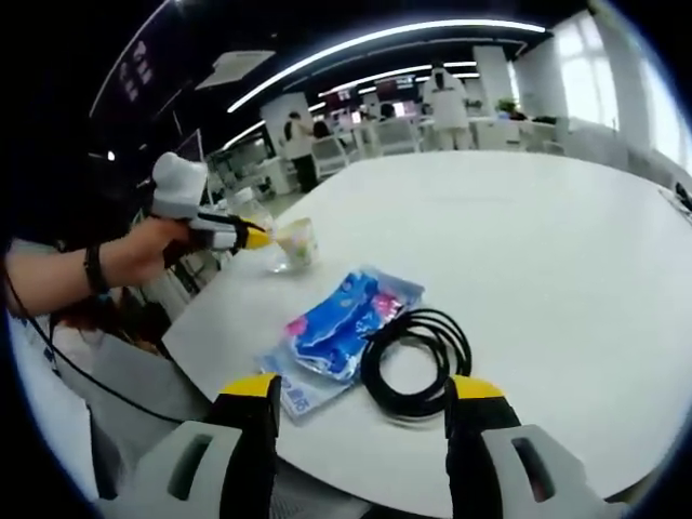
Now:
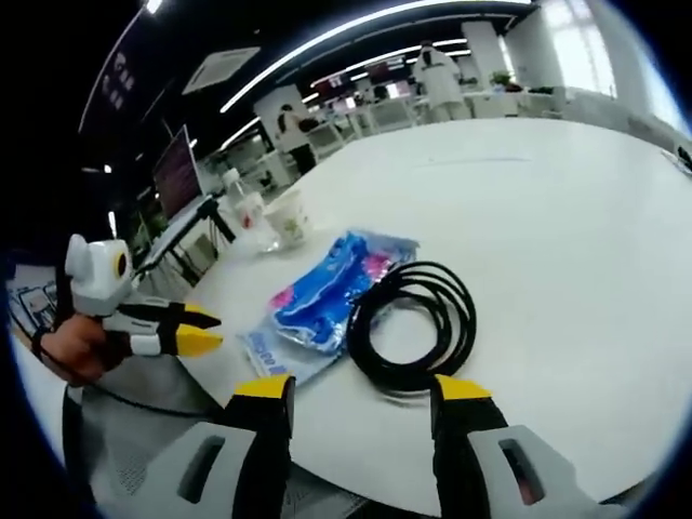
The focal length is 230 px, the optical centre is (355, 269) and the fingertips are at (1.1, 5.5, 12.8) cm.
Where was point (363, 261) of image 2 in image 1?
[374, 299]
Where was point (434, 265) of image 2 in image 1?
[438, 312]
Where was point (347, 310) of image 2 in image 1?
[361, 345]
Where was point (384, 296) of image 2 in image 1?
[393, 335]
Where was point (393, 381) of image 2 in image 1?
[399, 408]
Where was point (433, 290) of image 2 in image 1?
[435, 332]
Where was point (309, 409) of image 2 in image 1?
[325, 428]
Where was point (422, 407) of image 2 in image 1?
[425, 429]
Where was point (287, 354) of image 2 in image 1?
[302, 378]
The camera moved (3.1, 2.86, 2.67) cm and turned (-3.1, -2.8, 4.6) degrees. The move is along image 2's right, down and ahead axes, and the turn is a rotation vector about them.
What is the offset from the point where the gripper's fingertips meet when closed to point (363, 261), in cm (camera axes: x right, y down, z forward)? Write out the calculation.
In image 1: (374, 299)
Lens distortion: small
Without the rotation = (374, 299) rotated by (3.1, 2.8, -4.6) degrees = (387, 284)
Shift in x = 387 - 363 = 24 px
Pixels from centre = 387 - 355 = 32 px
Depth = (focal length · move right - pixels from centre · move ahead) / shift = (230 · 3.1 - 32 · 2.67) / 24 = (713 - 85.44) / 24 = 627.56 / 24 = 26.1 cm
Right of the camera = (x - centre x) · depth / focal length = (363 - 355) · 26.1 / 230 = 0.9 cm
Down from the camera = (y - centre y) · depth / focal length = (261 - 269) · 26.1 / 230 = -0.9 cm
Offset = (right, down, depth) - fingertips = (0.9, -0.9, 26.1) - (1.1, 5.5, 12.8) = (-0.2, -6.4, 13.3) cm
Would closing now pinch that exact spot? no
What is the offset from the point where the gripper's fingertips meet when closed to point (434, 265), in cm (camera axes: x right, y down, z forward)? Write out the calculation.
In image 1: (438, 312)
Lens distortion: too large to triangulate
Depth ≈ 19.5 cm
Right of the camera ≈ 6.9 cm
Down from the camera ≈ -0.3 cm
Offset = (right, down, depth) - fingertips = (6.9, -0.3, 19.5) - (1.1, 5.5, 12.8) = (5.8, -5.8, 6.7) cm
Would closing now pinch that exact spot? no
